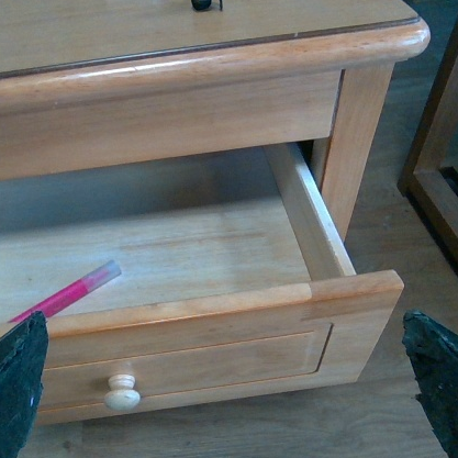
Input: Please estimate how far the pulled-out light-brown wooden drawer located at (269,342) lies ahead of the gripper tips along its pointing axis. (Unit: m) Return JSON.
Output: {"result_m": 0.138}
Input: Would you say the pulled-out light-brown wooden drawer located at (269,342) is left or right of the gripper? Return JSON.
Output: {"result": "right"}
